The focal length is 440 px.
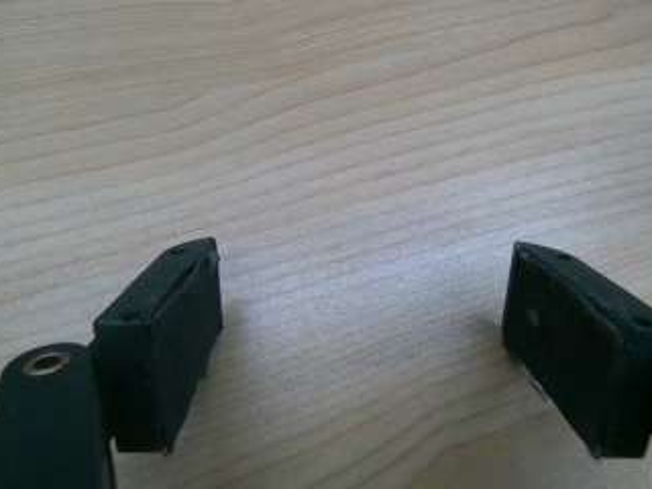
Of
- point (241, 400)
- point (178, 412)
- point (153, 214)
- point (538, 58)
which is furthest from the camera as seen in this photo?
point (538, 58)

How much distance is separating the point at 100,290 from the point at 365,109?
0.09 m

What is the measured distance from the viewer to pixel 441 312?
0.355 ft

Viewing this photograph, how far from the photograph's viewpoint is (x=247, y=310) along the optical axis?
0.353ft

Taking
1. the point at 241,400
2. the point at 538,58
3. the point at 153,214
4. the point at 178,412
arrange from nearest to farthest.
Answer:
the point at 178,412, the point at 241,400, the point at 153,214, the point at 538,58

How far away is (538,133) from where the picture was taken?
0.452 feet

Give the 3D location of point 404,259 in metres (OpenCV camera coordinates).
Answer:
(0.020, 0.004, 0.115)

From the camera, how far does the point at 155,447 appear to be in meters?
0.07

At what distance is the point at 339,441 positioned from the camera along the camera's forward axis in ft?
0.31

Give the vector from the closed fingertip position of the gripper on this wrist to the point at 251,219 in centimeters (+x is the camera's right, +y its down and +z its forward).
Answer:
(-2.9, -1.4, 0.7)

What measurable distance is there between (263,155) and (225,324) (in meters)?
0.05

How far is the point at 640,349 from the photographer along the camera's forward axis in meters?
0.06

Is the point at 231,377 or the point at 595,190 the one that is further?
the point at 595,190

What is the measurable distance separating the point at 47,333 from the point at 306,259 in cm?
6.4

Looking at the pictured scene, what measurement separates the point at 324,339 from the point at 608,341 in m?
0.06

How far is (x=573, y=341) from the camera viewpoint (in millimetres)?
72

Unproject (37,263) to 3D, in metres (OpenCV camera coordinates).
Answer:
(-0.074, 0.005, 0.112)

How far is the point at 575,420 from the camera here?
0.236 feet

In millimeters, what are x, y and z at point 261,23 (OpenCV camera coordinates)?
(-24, -81, 162)

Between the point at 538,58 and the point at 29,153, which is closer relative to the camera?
the point at 29,153

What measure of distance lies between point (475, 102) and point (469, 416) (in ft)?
0.32

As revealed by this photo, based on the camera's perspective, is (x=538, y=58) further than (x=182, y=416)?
Yes

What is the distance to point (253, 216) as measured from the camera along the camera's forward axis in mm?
121

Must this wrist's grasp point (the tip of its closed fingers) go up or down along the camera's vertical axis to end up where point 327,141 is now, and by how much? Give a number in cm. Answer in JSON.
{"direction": "up", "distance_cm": 3.9}

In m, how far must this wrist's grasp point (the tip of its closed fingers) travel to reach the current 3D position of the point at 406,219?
0.02

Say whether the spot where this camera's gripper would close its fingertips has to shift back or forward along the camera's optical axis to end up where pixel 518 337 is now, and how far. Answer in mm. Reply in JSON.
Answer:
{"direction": "back", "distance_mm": 21}
